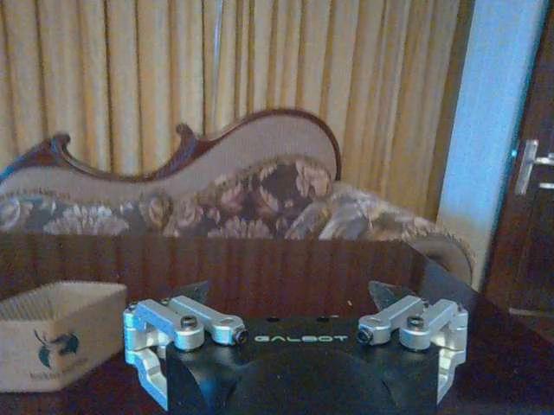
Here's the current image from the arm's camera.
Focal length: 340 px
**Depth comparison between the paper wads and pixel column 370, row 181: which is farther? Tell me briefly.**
I can't tell, because I don't see any paper wads.

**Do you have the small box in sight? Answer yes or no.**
yes

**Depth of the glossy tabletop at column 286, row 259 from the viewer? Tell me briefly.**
Somewhere near 0.50 metres.

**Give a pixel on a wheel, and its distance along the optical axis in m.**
I can't find the wheel in this picture.

